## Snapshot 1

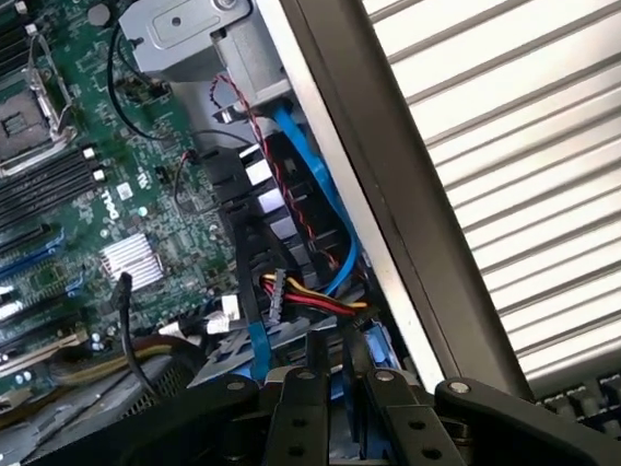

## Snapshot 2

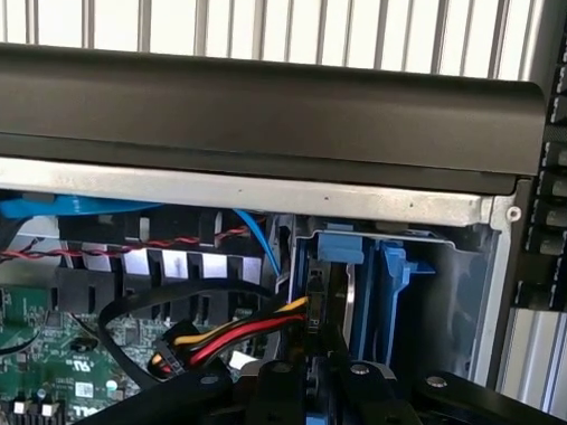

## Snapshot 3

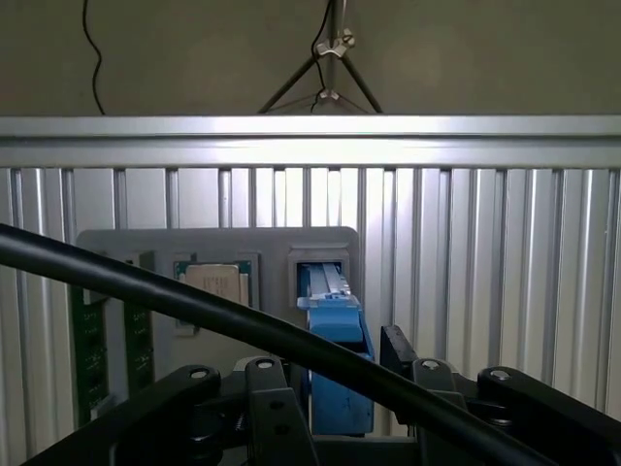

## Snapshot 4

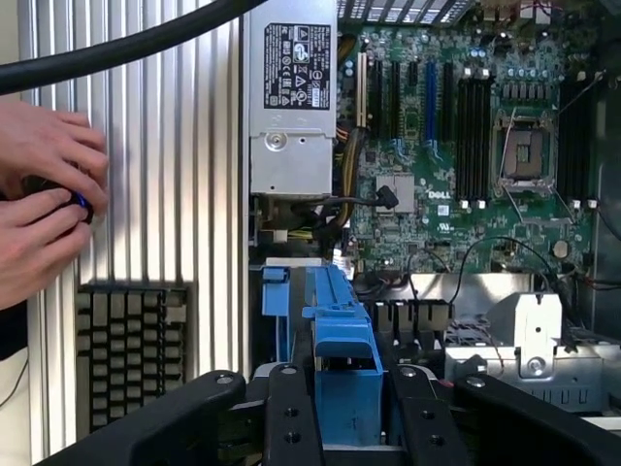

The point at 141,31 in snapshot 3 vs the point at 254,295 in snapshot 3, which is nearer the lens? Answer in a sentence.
Pretty sure it's the point at 254,295 in snapshot 3.

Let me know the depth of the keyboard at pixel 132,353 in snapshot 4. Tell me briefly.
Close to 42.8 cm.

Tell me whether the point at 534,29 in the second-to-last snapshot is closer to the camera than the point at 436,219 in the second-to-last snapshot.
No

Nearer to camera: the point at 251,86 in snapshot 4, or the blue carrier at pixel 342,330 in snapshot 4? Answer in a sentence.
That's the blue carrier at pixel 342,330 in snapshot 4.

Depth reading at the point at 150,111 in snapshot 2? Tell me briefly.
Estimated at 13.9 cm.

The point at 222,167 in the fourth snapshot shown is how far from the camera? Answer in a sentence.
The point at 222,167 in the fourth snapshot shown sits about 45.7 cm away.

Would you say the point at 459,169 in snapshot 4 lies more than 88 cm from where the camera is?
No

